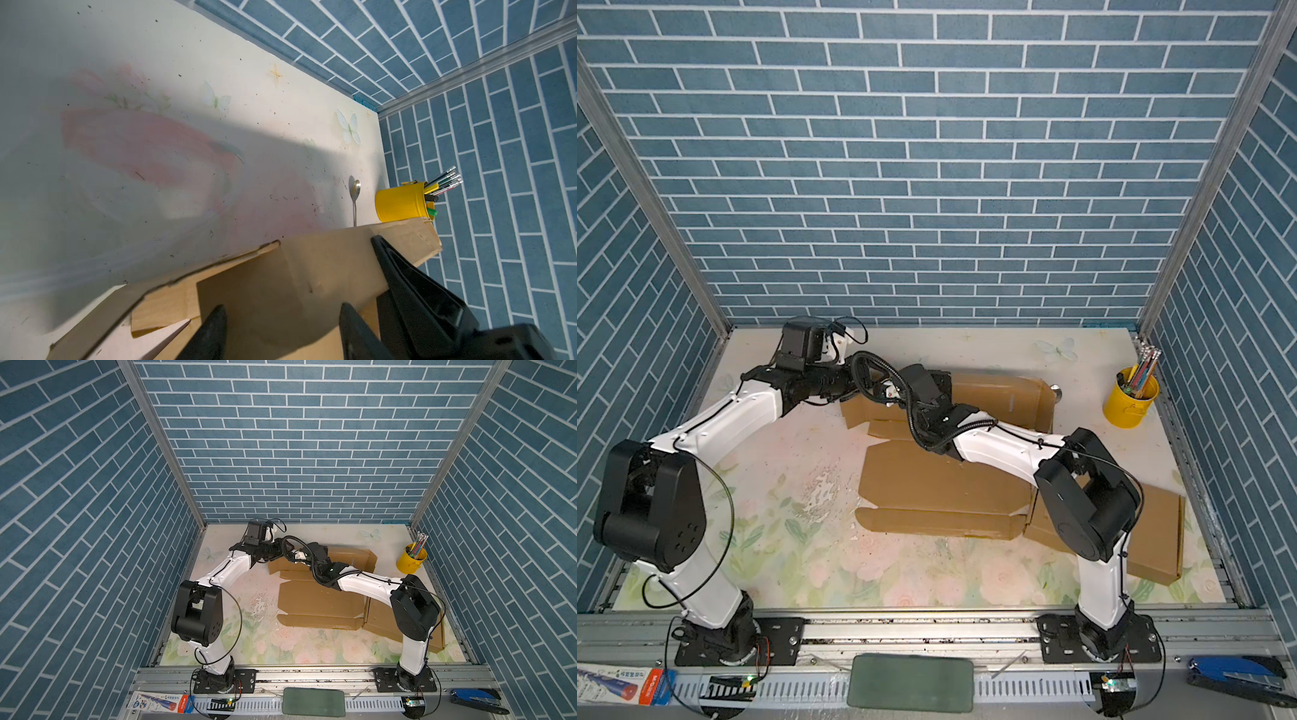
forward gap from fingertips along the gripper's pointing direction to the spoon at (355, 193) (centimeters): 37.8
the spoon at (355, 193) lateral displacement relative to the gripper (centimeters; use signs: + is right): 18.7
